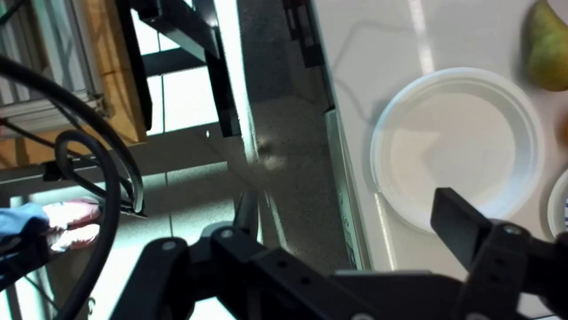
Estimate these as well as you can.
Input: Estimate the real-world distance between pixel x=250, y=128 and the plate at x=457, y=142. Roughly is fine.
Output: Roughly 101 centimeters in a straight line.
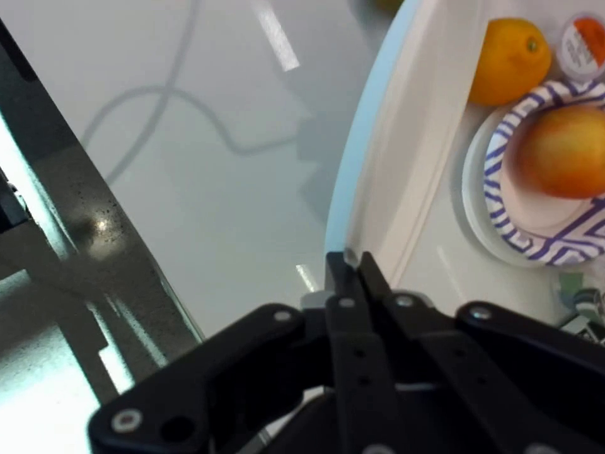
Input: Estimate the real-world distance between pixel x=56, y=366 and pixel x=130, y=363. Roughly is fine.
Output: Roughly 19 centimeters in a straight line.
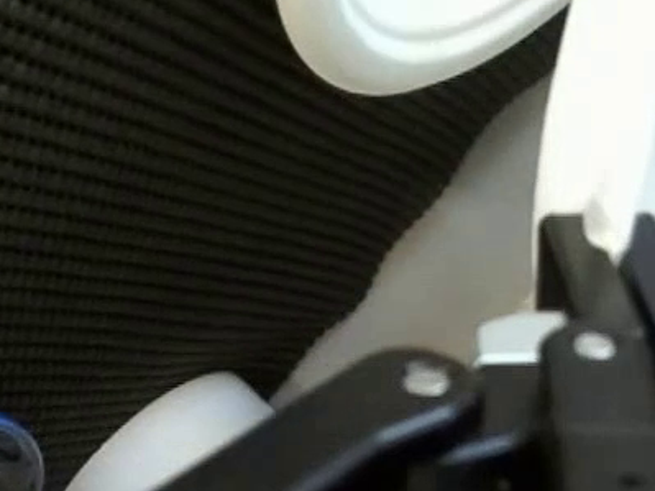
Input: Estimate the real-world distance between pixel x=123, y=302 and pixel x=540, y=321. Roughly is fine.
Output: Roughly 18 centimeters in a straight line.
